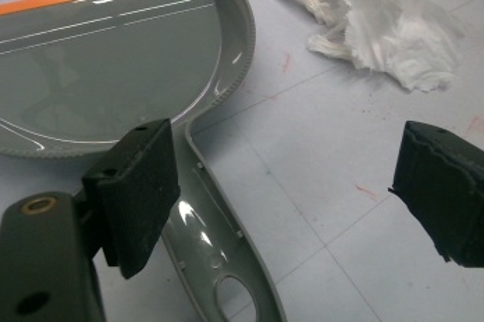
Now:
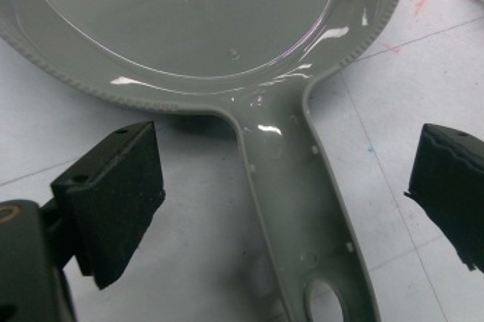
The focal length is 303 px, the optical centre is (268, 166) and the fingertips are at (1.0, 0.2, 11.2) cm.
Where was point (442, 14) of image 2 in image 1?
[304, 69]
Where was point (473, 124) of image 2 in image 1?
[347, 139]
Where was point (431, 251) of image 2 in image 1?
[340, 245]
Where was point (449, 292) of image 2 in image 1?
[365, 278]
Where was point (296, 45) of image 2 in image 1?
[192, 104]
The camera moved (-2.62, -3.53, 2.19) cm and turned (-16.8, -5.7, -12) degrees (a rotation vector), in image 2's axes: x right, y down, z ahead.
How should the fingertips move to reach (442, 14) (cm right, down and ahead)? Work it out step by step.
Same point in image 1: (304, 69)
Lens distortion: small
Corrected for the turn = (304, 69) rotated by (16.8, 5.7, 12) degrees = (376, -30)
Parallax in x = 376 - 442 = -66 px
Pixels from centre = 376 - 268 = 108 px
Depth = (focal length * move right - pixels from centre * move ahead) / parallax = (303 * (-2.62) - 108 * 2.19) / (-66) = (-793.86 - 236.52) / (-66) = -1030.38 / (-66) = 15.6 cm
Right of the camera ~ 9.1 cm
Down from the camera ~ -8.0 cm
Offset = (right, down, depth) - fingertips = (9.1, -8.0, 15.6) - (1.0, 0.2, 11.2) = (8.1, -8.2, 4.4) cm
Is that point where the fingertips would close? no
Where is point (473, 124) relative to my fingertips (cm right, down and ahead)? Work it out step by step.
Same point in image 1: (347, 139)
Lens distortion: small
Corrected for the turn = (347, 139) rotated by (16.8, 5.7, 12) degrees = (401, 65)
Parallax in x = 401 - 473 = -72 px
Pixels from centre = 401 - 268 = 133 px
Depth = (focal length * move right - pixels from centre * move ahead) / parallax = (303 * (-2.62) - 133 * 2.19) / (-72) = (-793.86 - 291.27) / (-72) = -1085.13 / (-72) = 15.1 cm
Right of the camera ~ 10.4 cm
Down from the camera ~ -2.1 cm
Offset = (right, down, depth) - fingertips = (10.4, -2.1, 15.1) - (1.0, 0.2, 11.2) = (9.4, -2.3, 3.9) cm
Is that point where the fingertips would close? no
